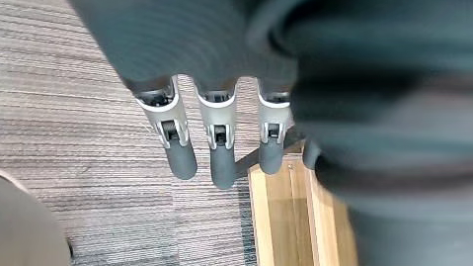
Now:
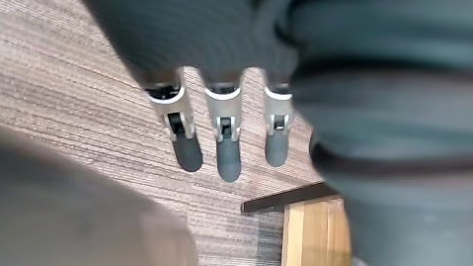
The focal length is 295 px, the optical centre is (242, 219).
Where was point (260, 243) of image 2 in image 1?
[241, 205]
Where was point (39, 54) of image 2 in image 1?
[27, 95]
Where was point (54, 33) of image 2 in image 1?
[32, 73]
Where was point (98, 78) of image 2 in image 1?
[74, 100]
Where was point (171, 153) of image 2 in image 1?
[147, 146]
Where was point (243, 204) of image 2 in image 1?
hidden
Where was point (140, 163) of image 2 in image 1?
[124, 160]
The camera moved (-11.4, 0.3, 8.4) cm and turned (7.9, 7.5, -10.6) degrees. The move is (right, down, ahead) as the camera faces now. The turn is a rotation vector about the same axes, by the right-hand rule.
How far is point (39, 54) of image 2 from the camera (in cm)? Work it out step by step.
In image 1: (27, 95)
Lens distortion: small
Without the rotation = (27, 95) rotated by (-7.9, -7.5, 10.6) degrees = (2, 88)
Disparity in x = 2 - 39 = -37 px
Pixels from centre = 2 - 242 = -240 px
Depth = (focal length * move right - pixels from centre * move ahead) / disparity = (295 * (-11.4) - (-240) * 8.4) / (-37) = (-3363 - (-2016)) / (-37) = -1347 / (-37) = 36.4 cm
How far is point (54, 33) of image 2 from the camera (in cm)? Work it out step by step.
In image 1: (32, 73)
Lens distortion: small
Without the rotation = (32, 73) rotated by (-7.9, -7.5, 10.6) degrees = (15, 69)
Disparity in x = 15 - 54 = -39 px
Pixels from centre = 15 - 242 = -227 px
Depth = (focal length * move right - pixels from centre * move ahead) / disparity = (295 * (-11.4) - (-227) * 8.4) / (-39) = (-3363 - (-1906.8)) / (-39) = -1456.2 / (-39) = 37.3 cm
